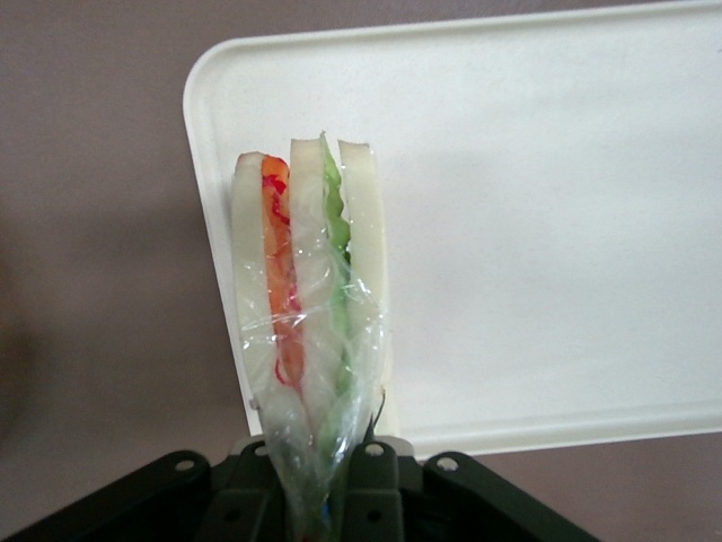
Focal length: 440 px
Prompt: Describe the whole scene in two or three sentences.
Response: A sandwich in clear plastic wrap, with white bread and orange-red and green fillings, is at the left end of a white rectangular tray. The tray rests on a plain brownish surface and is otherwise empty. Black gripper parts reach in from the bottom edge of the photo, around the lower end of the wrapped sandwich.

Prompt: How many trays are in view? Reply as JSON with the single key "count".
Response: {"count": 1}

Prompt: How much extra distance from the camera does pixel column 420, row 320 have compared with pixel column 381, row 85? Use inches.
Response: 1.9

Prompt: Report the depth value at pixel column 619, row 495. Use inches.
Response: 13.4

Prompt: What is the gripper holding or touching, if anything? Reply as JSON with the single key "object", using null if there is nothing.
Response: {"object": "wrapped sandwich"}

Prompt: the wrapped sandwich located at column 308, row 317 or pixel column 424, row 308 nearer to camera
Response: wrapped sandwich located at column 308, row 317

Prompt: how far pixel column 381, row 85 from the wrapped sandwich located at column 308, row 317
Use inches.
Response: 6.3

